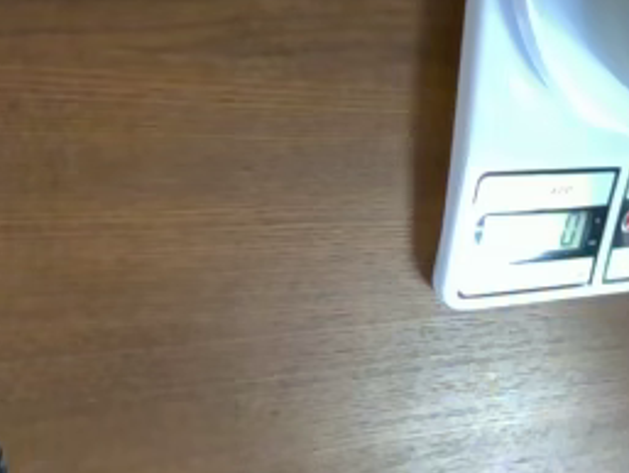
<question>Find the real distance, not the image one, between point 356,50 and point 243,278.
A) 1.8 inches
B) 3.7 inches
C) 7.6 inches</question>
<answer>B</answer>
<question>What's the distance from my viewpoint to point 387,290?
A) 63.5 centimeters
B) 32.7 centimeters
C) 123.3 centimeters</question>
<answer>B</answer>
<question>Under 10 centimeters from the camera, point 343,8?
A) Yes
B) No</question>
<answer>B</answer>
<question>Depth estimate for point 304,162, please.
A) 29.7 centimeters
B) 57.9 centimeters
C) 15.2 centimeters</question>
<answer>A</answer>
